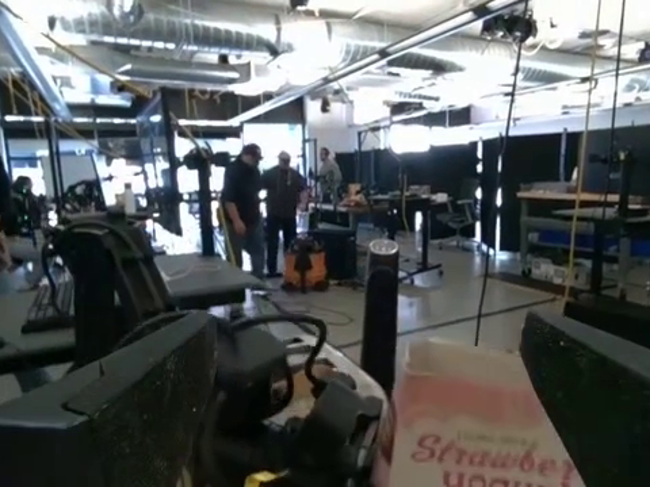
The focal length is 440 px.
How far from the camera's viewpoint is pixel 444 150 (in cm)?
505.1

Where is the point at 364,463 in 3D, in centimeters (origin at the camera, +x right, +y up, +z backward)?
(3.1, -17.1, -33.7)

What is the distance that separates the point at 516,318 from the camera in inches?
138.30

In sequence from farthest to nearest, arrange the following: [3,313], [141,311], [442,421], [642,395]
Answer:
[3,313] > [141,311] > [442,421] > [642,395]

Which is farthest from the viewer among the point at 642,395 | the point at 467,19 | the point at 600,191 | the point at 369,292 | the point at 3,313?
the point at 467,19

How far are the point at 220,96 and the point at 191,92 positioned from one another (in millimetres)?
329

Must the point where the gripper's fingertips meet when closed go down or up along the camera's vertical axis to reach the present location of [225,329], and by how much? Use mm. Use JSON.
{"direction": "down", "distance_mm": 52}

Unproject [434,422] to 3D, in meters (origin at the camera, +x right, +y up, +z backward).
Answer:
(0.070, -0.114, -0.276)

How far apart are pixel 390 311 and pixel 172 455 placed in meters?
1.66

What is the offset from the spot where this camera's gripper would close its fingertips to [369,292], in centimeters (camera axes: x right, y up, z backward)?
(16.2, -17.6, -161.5)

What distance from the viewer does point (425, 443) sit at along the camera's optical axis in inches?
10.97

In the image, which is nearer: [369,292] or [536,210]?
[369,292]

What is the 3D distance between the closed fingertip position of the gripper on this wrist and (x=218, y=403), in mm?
255

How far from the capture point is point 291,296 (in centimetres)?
445.9

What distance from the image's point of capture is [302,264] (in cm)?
469.5

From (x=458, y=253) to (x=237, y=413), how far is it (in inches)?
218.09

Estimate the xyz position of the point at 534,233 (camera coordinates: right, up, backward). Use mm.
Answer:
(1946, 94, -4020)

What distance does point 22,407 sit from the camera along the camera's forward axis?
0.193ft

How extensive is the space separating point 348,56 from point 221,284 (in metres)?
4.08

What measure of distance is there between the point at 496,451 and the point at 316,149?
5039 mm

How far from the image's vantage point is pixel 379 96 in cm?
521.5

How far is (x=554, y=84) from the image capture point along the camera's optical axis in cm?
486.2

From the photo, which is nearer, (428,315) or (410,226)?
(428,315)

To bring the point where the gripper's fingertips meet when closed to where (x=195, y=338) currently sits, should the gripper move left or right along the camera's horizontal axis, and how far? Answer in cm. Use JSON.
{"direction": "left", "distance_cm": 4.0}

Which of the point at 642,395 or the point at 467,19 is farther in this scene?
the point at 467,19

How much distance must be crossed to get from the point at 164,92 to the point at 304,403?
2.794ft

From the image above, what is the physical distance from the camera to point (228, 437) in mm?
340
